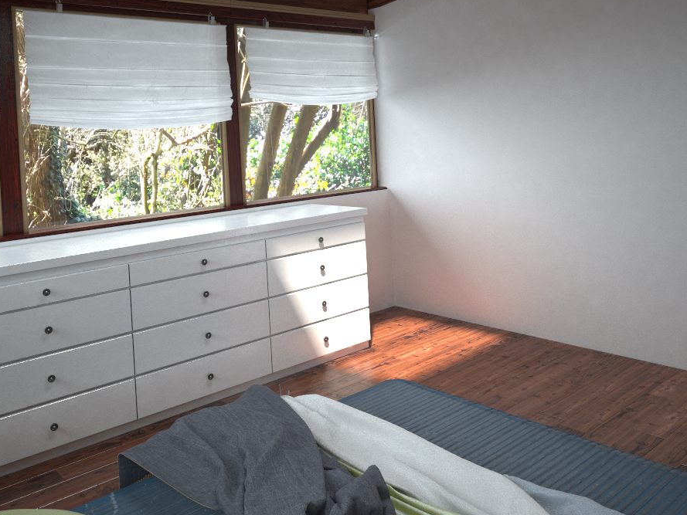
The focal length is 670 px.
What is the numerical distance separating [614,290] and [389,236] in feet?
5.89

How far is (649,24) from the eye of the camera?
3.47 m

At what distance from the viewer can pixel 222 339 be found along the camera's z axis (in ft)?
12.0

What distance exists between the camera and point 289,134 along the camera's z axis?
4649 millimetres

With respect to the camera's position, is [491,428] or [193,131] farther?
[193,131]

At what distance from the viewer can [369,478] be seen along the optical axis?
1781 mm

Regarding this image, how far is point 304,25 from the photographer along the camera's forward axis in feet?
15.2

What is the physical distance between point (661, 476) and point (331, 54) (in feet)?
11.4

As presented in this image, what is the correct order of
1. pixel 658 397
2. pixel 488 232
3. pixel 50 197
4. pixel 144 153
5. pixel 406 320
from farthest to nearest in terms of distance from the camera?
pixel 406 320 > pixel 488 232 > pixel 144 153 > pixel 50 197 > pixel 658 397

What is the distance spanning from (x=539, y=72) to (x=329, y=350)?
2.11 meters

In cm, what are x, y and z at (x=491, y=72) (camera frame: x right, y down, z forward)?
(98, -120, 428)

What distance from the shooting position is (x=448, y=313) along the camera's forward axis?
16.2ft

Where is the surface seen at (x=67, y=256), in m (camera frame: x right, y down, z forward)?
(-1.22, -0.01, 3.05)

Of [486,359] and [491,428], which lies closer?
[491,428]

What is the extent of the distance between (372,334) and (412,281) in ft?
2.24

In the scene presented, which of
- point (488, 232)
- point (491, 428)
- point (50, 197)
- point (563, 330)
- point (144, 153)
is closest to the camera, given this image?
point (491, 428)

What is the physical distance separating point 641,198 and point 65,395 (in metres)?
3.07

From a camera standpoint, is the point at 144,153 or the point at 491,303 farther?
the point at 491,303

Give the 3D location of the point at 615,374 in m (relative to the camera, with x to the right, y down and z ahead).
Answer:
(1.45, 0.61, 3.74)

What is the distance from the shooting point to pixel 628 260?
3.84m

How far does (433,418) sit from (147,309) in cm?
151

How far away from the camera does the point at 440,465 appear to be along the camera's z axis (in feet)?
7.05

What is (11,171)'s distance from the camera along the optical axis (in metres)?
3.50
